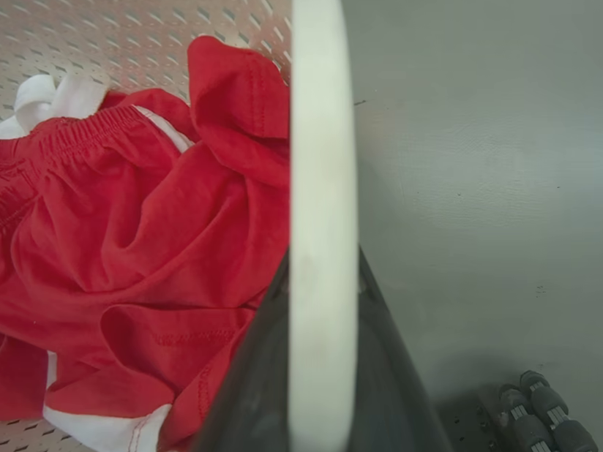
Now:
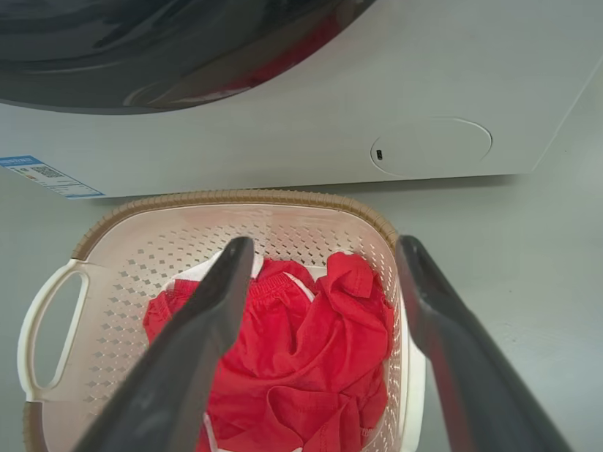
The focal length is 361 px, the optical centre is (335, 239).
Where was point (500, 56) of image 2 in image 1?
out of view
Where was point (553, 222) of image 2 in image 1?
out of view
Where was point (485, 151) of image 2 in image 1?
out of view
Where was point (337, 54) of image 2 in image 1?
out of view
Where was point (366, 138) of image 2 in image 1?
out of view
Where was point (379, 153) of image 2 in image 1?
out of view
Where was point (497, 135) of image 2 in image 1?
out of view
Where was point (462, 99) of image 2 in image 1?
out of view
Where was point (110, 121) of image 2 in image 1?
out of view
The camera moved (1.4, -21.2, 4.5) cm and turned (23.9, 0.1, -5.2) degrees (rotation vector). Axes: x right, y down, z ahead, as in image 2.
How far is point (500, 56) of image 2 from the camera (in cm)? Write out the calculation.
Same point in image 1: out of view, so can't triangulate
Depth ≈ 22.8 cm
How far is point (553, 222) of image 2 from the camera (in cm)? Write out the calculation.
Same point in image 1: out of view, so can't triangulate
Depth ≈ 37.1 cm
